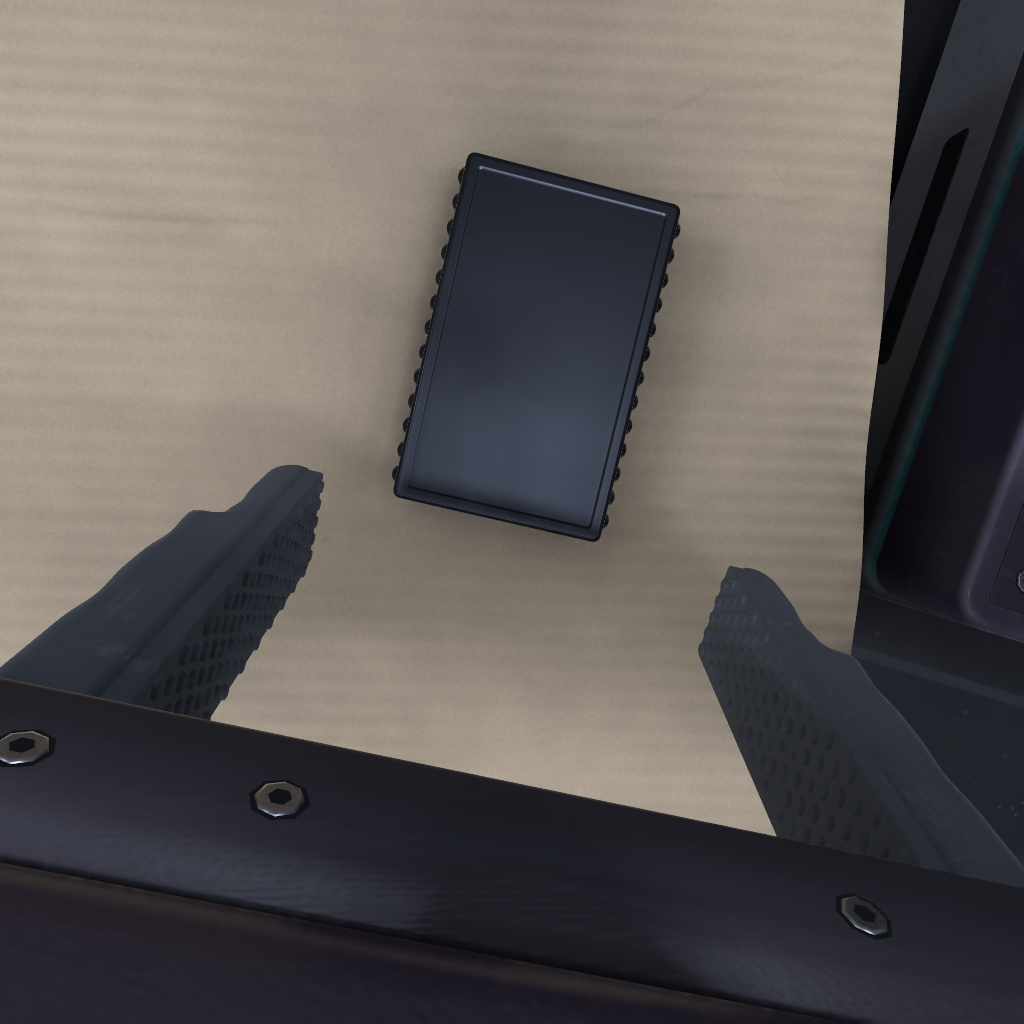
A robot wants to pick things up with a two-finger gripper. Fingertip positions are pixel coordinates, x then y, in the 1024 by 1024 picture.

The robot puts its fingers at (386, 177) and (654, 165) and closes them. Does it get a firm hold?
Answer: No

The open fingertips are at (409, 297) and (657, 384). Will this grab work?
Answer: Yes

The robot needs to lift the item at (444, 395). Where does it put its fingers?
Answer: [[398, 327], [658, 390]]

